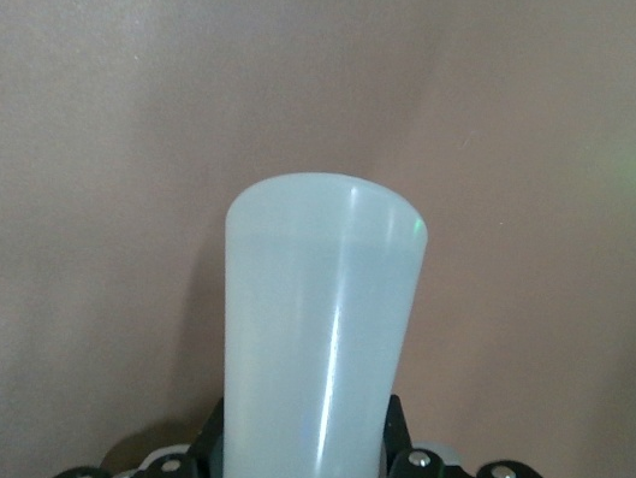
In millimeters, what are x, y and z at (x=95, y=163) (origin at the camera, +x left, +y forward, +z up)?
(99, 213, 34)

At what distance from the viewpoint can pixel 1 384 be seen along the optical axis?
0.216m

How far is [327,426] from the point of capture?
0.398 ft

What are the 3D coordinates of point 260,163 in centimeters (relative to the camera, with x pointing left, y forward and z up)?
(2.9, 24.2, 3.9)

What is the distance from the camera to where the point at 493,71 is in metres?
0.287

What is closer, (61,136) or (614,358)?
(61,136)

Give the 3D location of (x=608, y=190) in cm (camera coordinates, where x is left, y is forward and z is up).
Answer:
(-22.9, 35.5, 3.8)

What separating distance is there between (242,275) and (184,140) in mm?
111

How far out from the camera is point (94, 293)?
0.734 ft

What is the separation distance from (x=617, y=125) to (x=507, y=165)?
0.112 m

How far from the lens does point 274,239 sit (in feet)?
0.439

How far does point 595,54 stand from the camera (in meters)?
0.318

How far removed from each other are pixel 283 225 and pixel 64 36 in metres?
0.140

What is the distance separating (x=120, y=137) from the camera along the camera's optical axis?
0.215 meters

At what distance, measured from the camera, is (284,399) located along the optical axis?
0.123m

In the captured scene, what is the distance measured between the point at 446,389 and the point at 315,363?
239 millimetres

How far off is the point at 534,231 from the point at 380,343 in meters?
0.247

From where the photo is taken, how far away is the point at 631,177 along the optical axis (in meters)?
0.363

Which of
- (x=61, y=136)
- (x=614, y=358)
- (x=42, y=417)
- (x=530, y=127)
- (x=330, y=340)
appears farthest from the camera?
(x=614, y=358)

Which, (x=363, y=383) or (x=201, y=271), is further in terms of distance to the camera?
(x=201, y=271)

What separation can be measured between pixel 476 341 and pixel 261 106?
22.3cm

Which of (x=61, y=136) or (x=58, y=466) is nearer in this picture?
(x=61, y=136)

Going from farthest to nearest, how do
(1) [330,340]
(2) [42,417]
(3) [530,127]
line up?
(3) [530,127] > (2) [42,417] > (1) [330,340]
